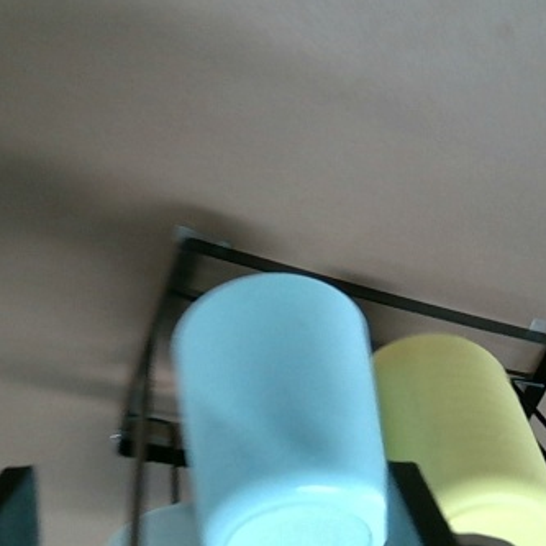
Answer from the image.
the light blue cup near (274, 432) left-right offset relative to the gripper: right: 1.6 centimetres
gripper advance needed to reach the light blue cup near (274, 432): 2.8 centimetres
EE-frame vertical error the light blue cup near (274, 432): up: 0.2 centimetres
